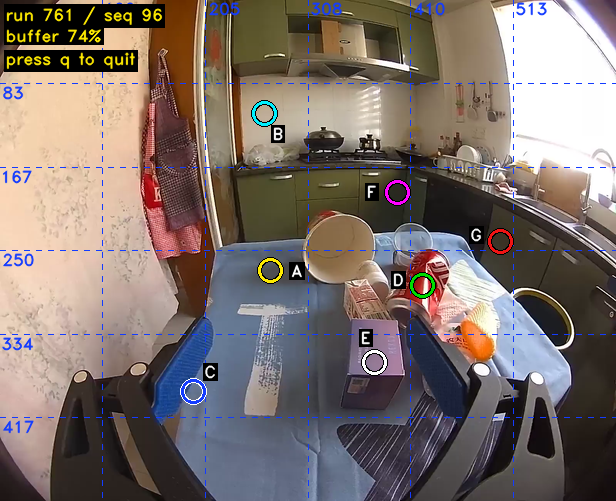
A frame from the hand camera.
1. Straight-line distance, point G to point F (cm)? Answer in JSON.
{"answer_cm": 97.7}
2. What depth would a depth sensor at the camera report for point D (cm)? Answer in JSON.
{"answer_cm": 26.6}
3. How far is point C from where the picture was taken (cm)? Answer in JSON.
{"answer_cm": 24.1}
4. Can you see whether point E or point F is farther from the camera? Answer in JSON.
{"answer": "point F"}
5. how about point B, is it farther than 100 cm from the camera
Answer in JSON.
{"answer": true}
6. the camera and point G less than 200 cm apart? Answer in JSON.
{"answer": true}
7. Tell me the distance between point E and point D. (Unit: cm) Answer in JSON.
{"answer_cm": 12.1}
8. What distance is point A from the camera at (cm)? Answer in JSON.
{"answer_cm": 49.5}
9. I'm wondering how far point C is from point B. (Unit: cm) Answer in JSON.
{"answer_cm": 206.6}
